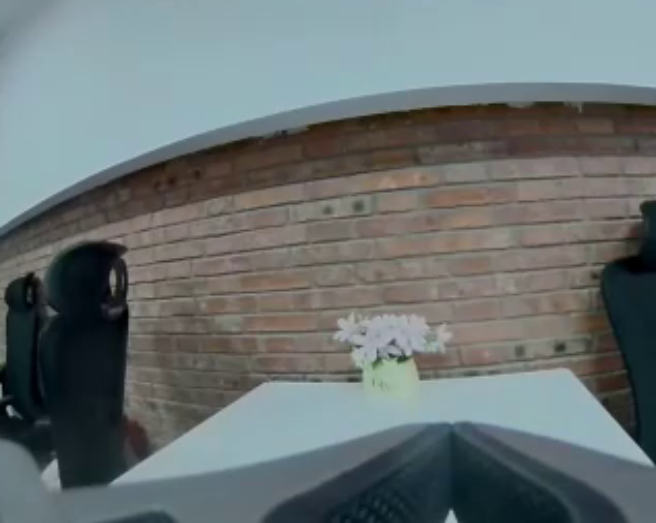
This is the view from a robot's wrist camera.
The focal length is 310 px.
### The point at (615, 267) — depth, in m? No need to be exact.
about 0.51 metres

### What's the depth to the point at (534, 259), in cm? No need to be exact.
about 66 centimetres

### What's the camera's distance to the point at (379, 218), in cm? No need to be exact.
about 81 centimetres

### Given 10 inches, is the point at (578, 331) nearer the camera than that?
no

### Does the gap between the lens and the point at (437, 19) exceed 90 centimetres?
no

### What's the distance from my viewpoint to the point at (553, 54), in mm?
about 510 millimetres

